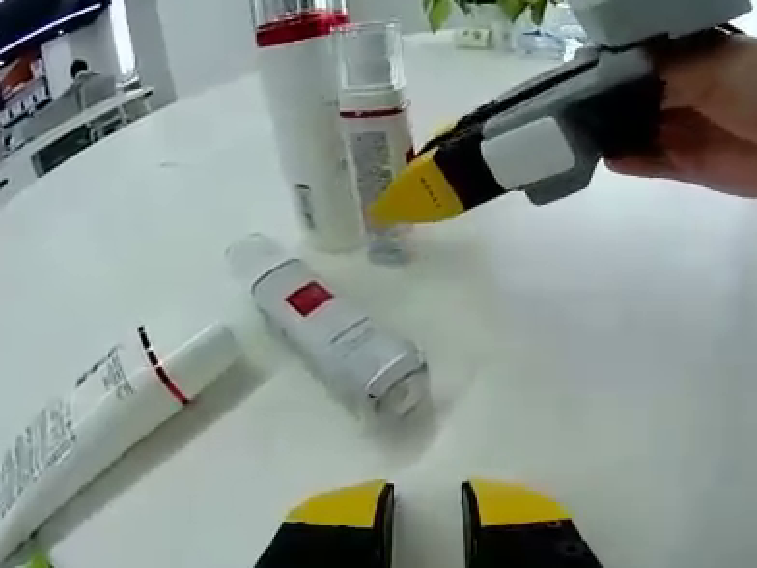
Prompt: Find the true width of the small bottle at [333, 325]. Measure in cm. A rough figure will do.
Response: 3 cm wide.

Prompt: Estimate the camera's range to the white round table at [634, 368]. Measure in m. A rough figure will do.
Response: Its depth is about 0.15 m.

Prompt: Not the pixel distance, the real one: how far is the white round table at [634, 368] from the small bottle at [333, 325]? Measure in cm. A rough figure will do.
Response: Best guess: 12 cm.

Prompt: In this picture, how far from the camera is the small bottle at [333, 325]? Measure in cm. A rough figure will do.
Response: That's 14 cm.

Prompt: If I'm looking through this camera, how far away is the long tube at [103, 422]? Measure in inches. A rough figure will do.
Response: I'd estimate 5 in.

